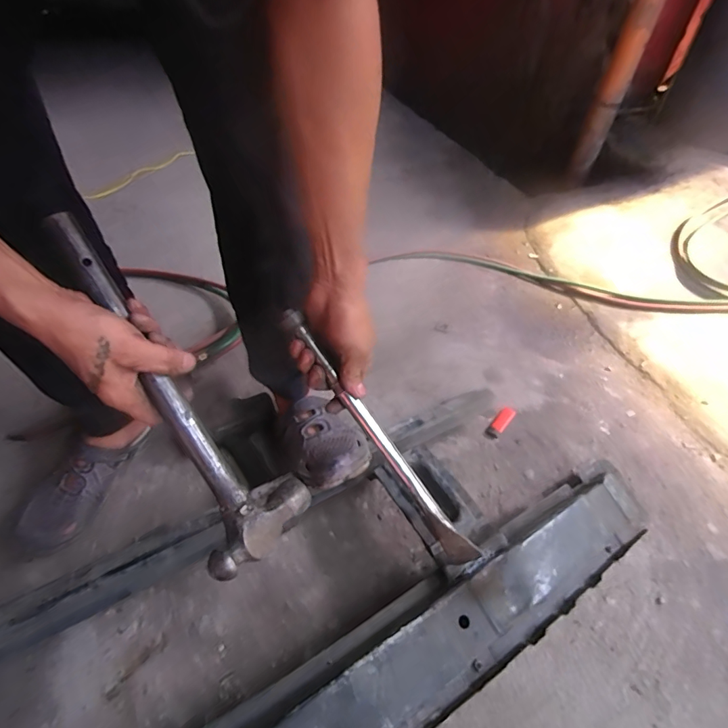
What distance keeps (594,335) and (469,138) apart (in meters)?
1.537

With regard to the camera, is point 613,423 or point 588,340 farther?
point 588,340

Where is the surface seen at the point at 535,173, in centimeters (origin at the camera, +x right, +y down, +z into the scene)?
(75.2, -83.1, 192.3)

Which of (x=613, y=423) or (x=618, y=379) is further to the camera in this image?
(x=618, y=379)

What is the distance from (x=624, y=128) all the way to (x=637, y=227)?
20.55 inches

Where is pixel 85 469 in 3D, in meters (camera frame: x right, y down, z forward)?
(-0.410, 0.156, 0.656)

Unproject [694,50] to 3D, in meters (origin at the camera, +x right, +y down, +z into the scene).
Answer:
(1.047, -0.991, 1.387)

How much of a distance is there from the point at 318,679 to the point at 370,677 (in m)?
0.062

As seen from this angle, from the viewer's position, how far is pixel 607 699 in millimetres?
533

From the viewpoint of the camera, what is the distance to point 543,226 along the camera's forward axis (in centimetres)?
129.0

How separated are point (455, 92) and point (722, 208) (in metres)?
1.395

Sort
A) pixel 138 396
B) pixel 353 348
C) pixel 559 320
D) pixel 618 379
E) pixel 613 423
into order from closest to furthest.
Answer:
1. pixel 138 396
2. pixel 353 348
3. pixel 613 423
4. pixel 618 379
5. pixel 559 320

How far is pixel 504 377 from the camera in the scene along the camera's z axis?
914mm

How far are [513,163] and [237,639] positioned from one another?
2095 millimetres

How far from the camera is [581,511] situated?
2.006 feet

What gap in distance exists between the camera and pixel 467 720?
1.683 feet

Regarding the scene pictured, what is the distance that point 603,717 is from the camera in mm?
521

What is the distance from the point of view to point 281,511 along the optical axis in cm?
44.8

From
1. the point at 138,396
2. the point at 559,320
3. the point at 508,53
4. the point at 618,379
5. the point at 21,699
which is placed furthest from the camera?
the point at 508,53

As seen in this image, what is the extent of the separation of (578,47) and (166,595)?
2.006 m

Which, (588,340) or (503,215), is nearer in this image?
(588,340)

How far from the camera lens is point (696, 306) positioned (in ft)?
3.364

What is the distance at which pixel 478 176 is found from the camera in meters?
1.624
